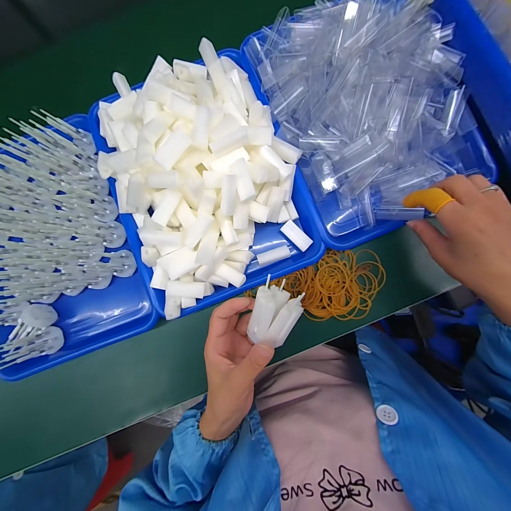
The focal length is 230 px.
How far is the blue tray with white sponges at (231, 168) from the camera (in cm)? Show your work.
Opposite edges: (158, 59), (252, 287)
Real span ≈ 32.0 cm
Apparent span = √((252 − 158)² + (287 − 59)²) = 247 px
Depth = focal length × real span ÷ apparent span = 230 × 32.0 ÷ 247 = 29.8 cm
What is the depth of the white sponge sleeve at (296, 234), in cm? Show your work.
Opposite edges: (284, 223), (308, 247)
Real span ≈ 4.7 cm
Apparent span = √((308 − 284)² + (247 − 223)²) = 34 px
Depth = focal length × real span ÷ apparent span = 230 × 4.7 ÷ 34 = 31.8 cm
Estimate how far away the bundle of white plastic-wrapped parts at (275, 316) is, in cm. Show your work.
Opposite edges: (284, 279), (267, 343)
Real span ≈ 7.2 cm
Apparent span = √((284 − 267)² + (343 − 279)²) = 66 px
Depth = focal length × real span ÷ apparent span = 230 × 7.2 ÷ 66 = 25.1 cm
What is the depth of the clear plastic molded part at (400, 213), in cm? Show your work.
Opposite edges: (374, 212), (426, 215)
Real span ≈ 7.3 cm
Apparent span = √((426 − 374)² + (215 − 212)²) = 52 px
Depth = focal length × real span ÷ apparent span = 230 × 7.3 ÷ 52 = 32.3 cm
